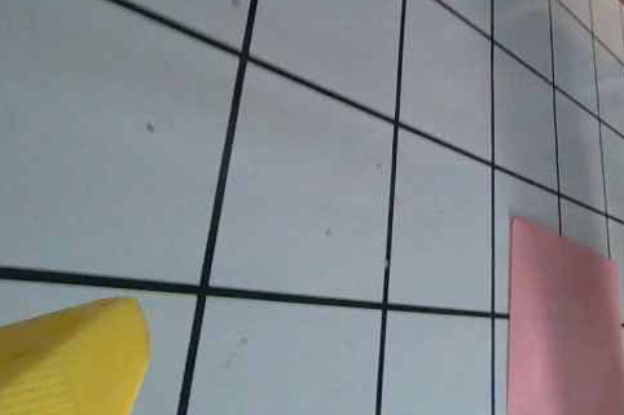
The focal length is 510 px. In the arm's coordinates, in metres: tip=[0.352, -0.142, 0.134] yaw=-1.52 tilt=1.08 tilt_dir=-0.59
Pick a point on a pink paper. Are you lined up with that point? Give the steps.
Pink paper: pixel (566, 375)
Where the gripper would land if it went straight down: (126, 313)
Offset right in the image ~ 0.324 m
Offset up in the image ~ -0.045 m
Image right, in the arm's axes = (cos(yaw), sin(yaw)) = (cos(-1.52), sin(-1.52)) = (0.051, -0.999)
Image up, in the arm's axes = (-sin(yaw), cos(yaw)) = (0.999, 0.051)
Move = offset right * image right + offset up * image up = 0.324 * (0.051, -0.999) + (-0.045) * (0.999, 0.051) = (-0.028, -0.326) m
Goal = tip + move = (0.352, -0.142) + (-0.028, -0.326) = (0.324, -0.468) m
Length of the move = sqrt((-0.028)**2 + (-0.326)**2) = 0.327 m
Lined up (within 0.02 m)? 0.327 >= 0.02, so no
